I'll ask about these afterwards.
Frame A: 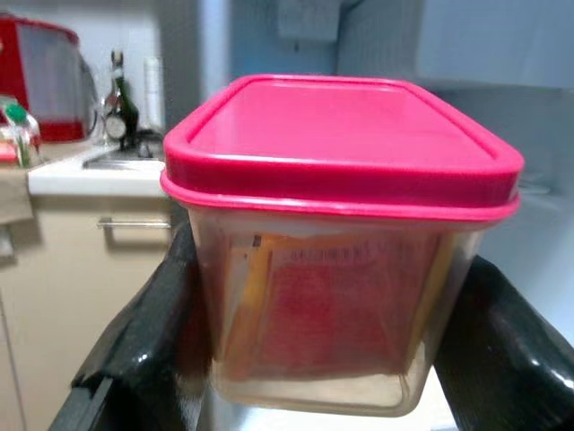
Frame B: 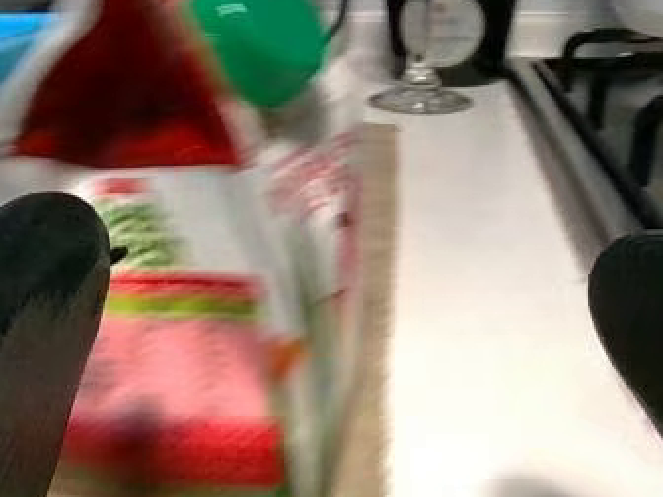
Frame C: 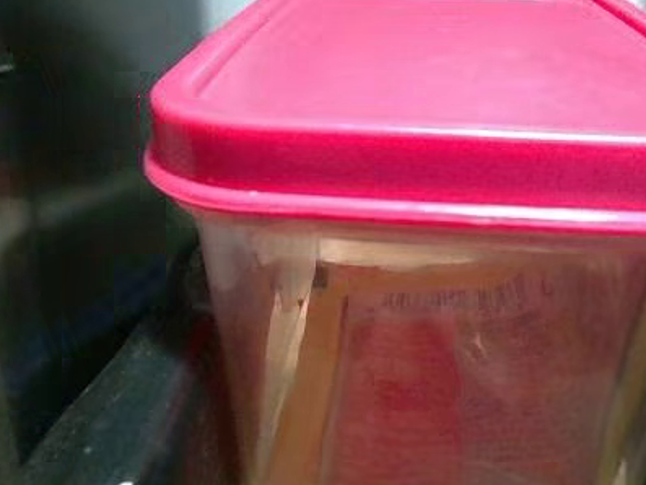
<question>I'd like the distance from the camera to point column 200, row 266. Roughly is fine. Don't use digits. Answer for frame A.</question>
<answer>Seven centimetres.</answer>
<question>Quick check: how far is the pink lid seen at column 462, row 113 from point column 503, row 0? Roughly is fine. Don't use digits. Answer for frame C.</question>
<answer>Six centimetres.</answer>
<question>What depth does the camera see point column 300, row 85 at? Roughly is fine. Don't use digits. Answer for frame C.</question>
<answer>Seven centimetres.</answer>
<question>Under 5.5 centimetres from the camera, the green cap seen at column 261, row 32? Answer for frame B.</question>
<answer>No.</answer>
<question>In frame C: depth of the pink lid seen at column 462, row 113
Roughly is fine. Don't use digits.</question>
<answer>Six centimetres.</answer>
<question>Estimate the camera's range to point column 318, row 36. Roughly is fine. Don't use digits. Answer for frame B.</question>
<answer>Fifteen centimetres.</answer>
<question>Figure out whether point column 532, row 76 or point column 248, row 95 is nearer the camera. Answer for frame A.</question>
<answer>Point column 248, row 95.</answer>
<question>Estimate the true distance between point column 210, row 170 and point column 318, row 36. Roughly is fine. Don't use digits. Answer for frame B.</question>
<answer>Four centimetres.</answer>
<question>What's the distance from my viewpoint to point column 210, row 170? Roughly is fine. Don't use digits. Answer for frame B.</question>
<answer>Thirteen centimetres.</answer>
